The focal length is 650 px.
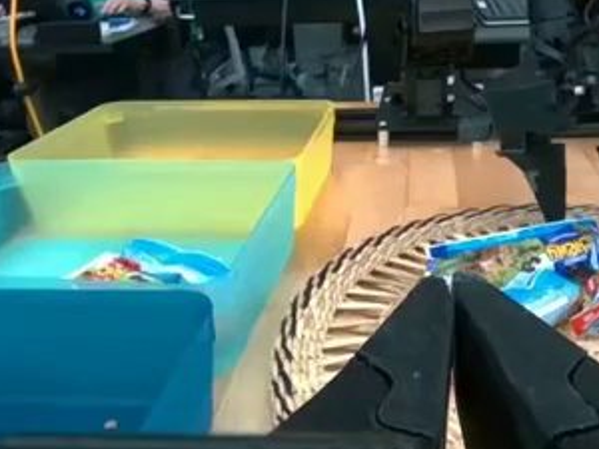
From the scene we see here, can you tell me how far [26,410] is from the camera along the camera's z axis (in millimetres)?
380

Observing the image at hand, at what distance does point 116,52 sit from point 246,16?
123.4 cm

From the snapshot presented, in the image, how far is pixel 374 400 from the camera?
64mm

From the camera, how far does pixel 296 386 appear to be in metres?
0.36

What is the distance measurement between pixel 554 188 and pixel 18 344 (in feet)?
1.20

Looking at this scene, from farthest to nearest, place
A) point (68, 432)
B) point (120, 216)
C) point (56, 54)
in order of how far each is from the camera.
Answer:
1. point (56, 54)
2. point (120, 216)
3. point (68, 432)

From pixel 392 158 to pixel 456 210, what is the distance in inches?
5.89

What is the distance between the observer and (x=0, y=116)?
88.14 inches

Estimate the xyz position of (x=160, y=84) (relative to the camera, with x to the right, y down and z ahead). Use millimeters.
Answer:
(-475, -490, 2308)

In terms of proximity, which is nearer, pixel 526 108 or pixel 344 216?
pixel 526 108

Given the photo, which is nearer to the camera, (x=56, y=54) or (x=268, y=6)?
(x=268, y=6)

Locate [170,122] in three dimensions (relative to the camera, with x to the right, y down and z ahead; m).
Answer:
(-0.141, -0.114, 0.739)

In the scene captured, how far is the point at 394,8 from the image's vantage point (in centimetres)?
99.1

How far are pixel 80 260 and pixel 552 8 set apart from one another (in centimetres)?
40.5

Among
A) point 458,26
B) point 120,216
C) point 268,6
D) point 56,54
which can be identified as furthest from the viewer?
point 56,54

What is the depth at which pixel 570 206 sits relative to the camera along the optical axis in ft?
1.80

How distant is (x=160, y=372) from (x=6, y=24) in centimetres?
204.7

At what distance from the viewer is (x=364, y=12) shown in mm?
993

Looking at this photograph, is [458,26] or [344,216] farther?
[458,26]

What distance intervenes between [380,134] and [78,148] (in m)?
0.32

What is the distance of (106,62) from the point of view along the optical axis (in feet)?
7.14

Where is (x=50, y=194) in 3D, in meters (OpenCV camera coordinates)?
(-0.205, -0.026, 0.570)

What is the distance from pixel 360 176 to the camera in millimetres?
655
